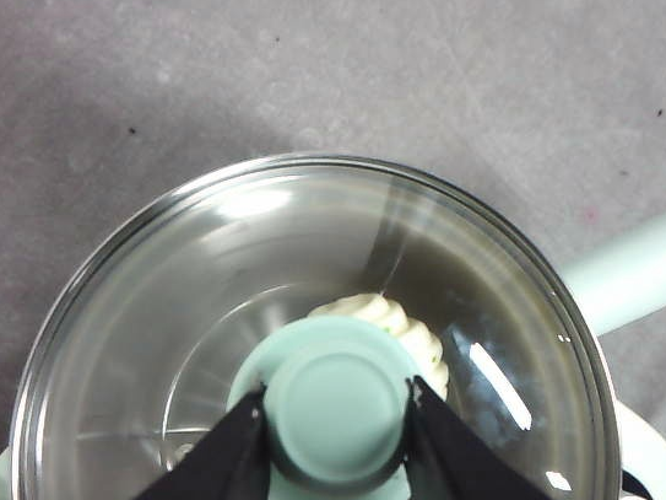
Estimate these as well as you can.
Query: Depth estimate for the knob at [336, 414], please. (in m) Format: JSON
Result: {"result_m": 0.105}
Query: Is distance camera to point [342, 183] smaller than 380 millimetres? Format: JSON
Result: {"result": true}
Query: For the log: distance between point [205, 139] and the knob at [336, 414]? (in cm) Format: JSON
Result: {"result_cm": 25.1}
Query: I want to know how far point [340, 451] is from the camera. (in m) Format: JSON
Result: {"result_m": 0.102}
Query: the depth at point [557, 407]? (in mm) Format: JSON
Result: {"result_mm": 159}
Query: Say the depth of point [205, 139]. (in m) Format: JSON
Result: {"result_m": 0.325}
